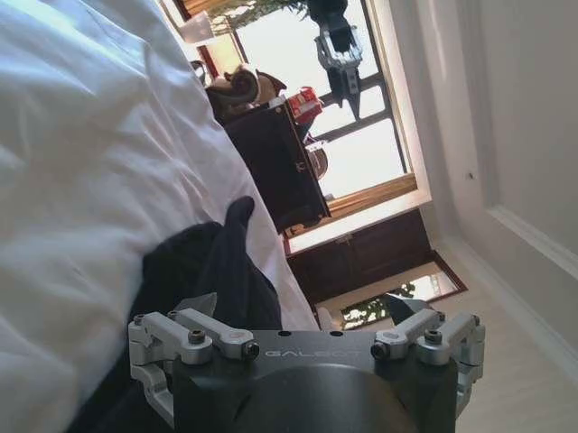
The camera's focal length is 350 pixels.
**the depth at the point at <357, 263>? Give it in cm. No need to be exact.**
512 centimetres.

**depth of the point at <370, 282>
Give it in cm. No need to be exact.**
525 centimetres.

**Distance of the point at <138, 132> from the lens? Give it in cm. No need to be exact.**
34 centimetres.

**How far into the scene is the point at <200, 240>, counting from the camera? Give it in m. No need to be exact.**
0.35 metres.

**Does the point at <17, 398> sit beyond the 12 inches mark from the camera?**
No.

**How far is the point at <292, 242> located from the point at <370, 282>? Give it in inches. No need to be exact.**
52 inches.

